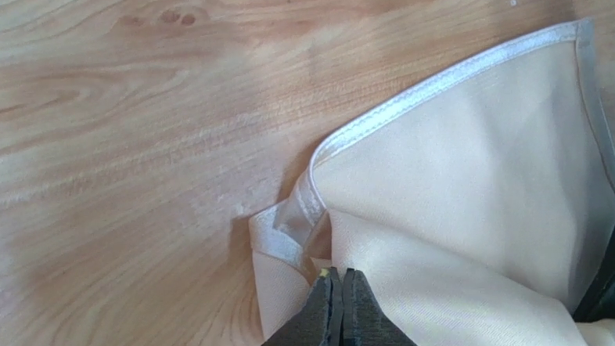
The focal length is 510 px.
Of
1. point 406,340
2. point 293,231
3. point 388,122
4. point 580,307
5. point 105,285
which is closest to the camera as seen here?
point 406,340

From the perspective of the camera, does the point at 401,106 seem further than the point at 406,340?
Yes

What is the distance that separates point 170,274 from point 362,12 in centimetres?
11.5

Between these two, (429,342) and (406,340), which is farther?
(429,342)

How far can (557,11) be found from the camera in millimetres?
238

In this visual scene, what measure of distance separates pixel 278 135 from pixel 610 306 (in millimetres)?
168

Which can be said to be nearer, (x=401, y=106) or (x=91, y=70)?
(x=91, y=70)

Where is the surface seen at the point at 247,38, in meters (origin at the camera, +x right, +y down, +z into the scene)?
(-0.019, -0.044, 0.174)

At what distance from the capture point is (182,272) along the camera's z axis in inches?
6.39

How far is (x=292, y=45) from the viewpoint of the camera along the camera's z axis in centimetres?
18.1

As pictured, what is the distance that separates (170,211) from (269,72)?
0.187 ft

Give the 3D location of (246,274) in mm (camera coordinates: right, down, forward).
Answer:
(-20, 34, 171)

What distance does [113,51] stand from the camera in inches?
6.16

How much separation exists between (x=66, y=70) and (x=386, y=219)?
11.6cm

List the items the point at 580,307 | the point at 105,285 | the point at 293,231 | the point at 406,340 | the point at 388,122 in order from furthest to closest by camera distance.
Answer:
the point at 580,307 → the point at 388,122 → the point at 293,231 → the point at 105,285 → the point at 406,340

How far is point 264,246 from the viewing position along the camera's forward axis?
171 mm

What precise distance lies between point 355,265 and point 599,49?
0.178m

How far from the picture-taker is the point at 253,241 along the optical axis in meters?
0.171

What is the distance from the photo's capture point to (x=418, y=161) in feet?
0.656

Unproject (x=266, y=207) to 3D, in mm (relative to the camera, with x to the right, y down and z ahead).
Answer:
(-14, 12, 175)

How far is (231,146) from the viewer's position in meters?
0.170

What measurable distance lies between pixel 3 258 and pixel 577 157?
23.8 centimetres

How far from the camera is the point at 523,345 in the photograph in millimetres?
181
